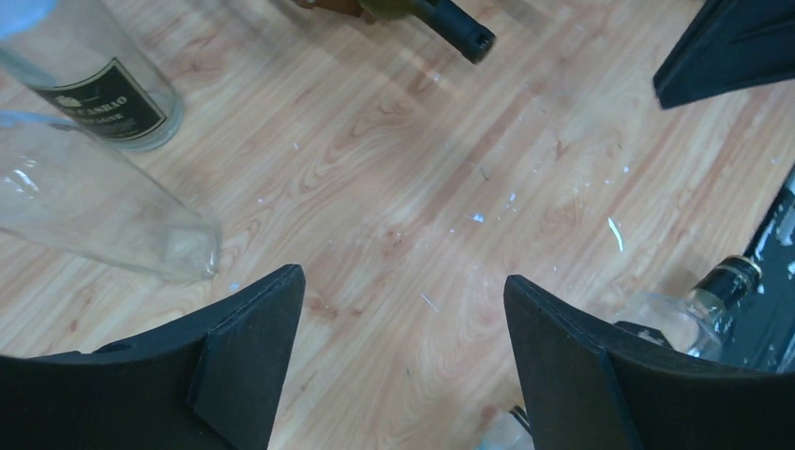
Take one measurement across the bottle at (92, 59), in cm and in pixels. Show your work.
Real size ≈ 7.9 cm
Endpoints: (58, 108), (118, 24)
Apparent size = sqrt((118 - 58)^2 + (108 - 24)^2) = 103 px
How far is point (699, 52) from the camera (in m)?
0.178
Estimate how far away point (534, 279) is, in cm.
37.7
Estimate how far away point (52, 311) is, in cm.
34.5
